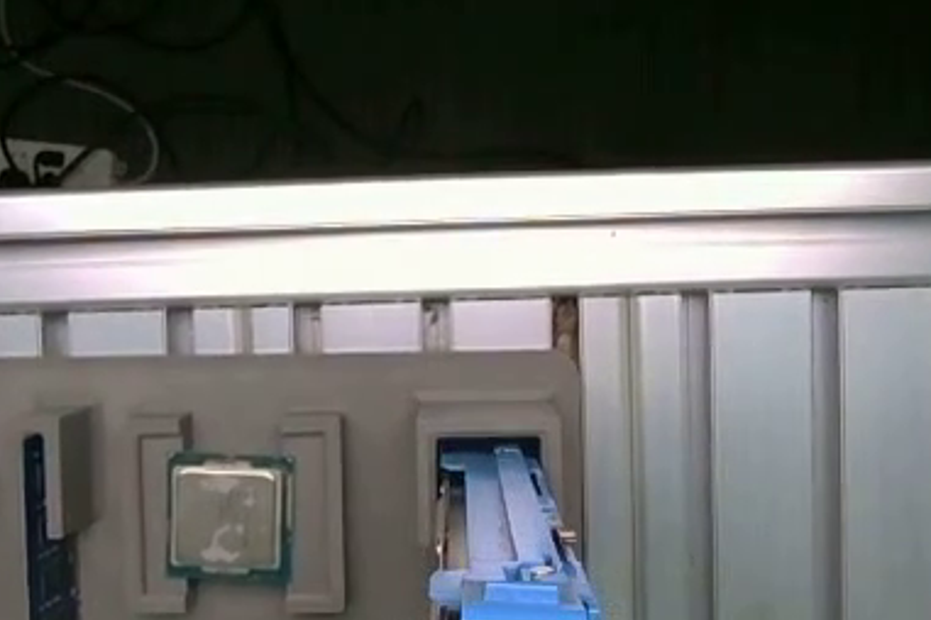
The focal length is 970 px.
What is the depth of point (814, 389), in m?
0.298
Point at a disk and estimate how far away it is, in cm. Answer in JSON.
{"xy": [516, 618], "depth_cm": 13.3}
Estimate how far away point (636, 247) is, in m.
0.297
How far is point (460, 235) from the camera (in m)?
0.298
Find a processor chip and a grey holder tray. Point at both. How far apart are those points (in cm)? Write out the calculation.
Processor chip: pixel (228, 516), depth ≈ 28.3 cm
Grey holder tray: pixel (375, 384), depth ≈ 29.2 cm
Offset in the image plane ≈ 5.7 cm
Depth offset = 29.2 - 28.3 = 0.9 cm
Total distance = √(offset in the image plane² + depth offset²) = √(5.7² + 0.9²) = 5.8 cm
